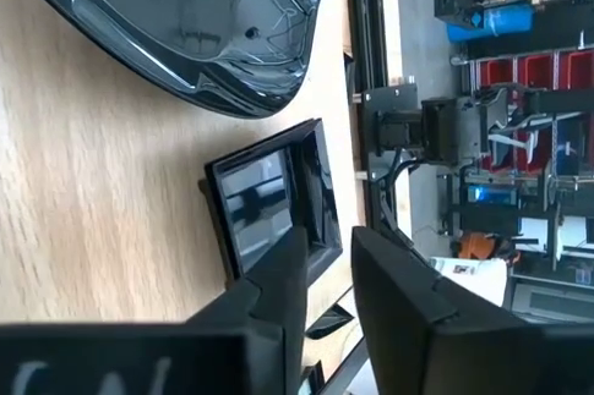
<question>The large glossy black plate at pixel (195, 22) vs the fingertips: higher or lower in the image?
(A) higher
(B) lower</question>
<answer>A</answer>
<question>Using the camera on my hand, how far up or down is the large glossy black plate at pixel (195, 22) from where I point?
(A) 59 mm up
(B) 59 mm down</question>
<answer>A</answer>
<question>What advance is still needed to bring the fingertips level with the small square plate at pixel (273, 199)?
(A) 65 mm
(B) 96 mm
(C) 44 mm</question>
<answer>C</answer>
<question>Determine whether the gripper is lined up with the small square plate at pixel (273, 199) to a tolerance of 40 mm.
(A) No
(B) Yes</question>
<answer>B</answer>
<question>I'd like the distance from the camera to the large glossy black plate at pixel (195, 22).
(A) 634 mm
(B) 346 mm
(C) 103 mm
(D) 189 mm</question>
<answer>C</answer>
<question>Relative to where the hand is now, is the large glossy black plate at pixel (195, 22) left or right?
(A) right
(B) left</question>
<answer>B</answer>
